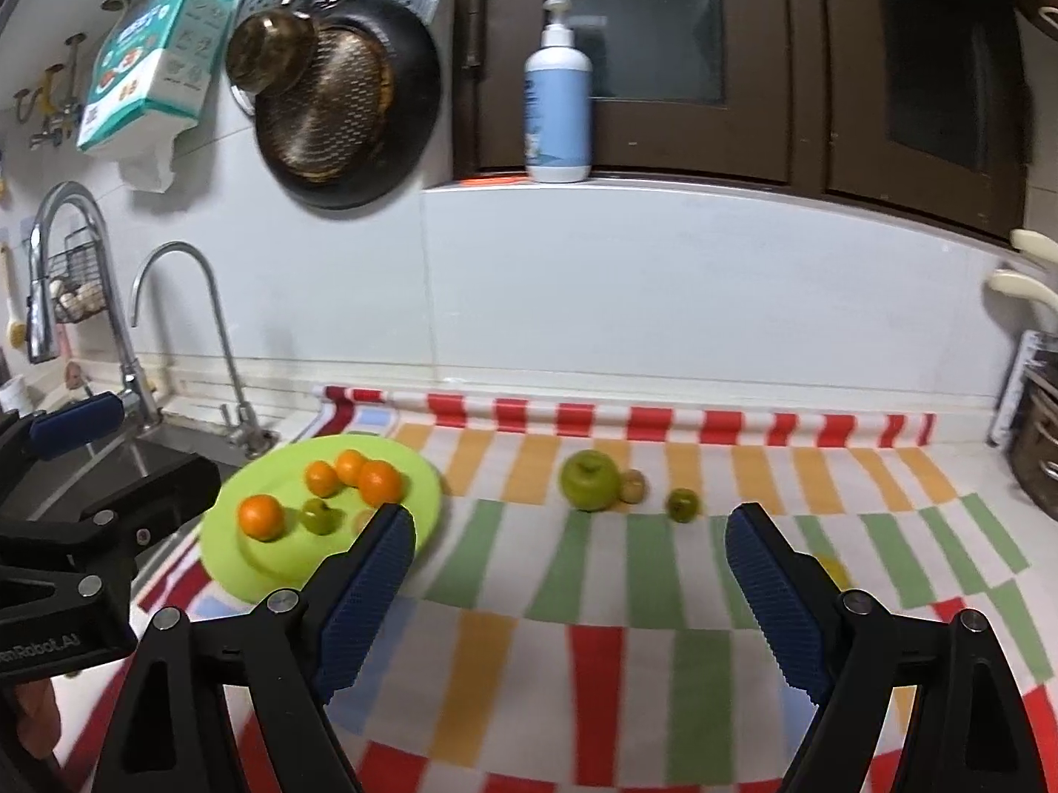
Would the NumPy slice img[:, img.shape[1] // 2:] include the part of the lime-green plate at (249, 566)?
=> no
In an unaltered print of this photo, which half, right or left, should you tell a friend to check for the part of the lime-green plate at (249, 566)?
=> left
